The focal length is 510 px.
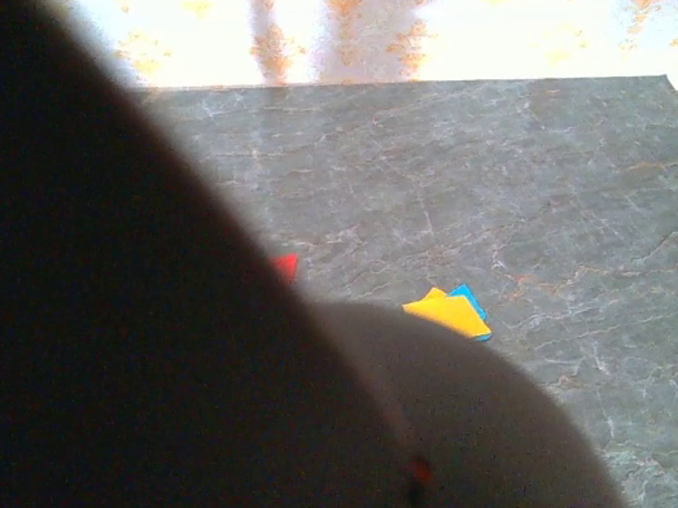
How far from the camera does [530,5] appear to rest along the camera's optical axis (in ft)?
1.571

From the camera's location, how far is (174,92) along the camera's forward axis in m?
0.552

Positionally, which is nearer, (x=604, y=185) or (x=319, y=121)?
(x=604, y=185)

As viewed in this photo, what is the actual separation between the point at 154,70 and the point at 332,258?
31.4cm

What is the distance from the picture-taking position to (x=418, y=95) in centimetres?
52.9

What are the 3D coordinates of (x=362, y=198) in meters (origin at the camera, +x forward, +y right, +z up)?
(0.440, 0.020, 0.047)

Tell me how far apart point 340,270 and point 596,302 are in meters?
0.191

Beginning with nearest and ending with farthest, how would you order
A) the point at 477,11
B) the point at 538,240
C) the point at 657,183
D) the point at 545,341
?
1. the point at 545,341
2. the point at 538,240
3. the point at 657,183
4. the point at 477,11

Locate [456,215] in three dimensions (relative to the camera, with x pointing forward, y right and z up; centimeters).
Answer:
(42.3, 9.9, 3.2)

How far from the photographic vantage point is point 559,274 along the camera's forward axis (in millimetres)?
383

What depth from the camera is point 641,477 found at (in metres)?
0.291

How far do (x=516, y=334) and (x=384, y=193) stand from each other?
166 millimetres

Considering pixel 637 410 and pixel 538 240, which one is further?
pixel 538 240

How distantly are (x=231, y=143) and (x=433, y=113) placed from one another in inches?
7.97

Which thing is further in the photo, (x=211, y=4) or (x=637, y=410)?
(x=211, y=4)

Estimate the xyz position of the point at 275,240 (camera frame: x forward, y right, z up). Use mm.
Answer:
(416, -52, 11)

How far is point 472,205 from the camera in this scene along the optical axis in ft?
1.409

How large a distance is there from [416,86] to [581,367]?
33.5 centimetres

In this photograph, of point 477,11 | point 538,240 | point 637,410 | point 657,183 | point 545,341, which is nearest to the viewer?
point 637,410

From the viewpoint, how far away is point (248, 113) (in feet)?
1.714

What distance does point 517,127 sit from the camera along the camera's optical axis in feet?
1.607

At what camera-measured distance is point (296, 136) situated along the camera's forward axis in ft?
1.630

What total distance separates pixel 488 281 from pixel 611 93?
28.4 cm
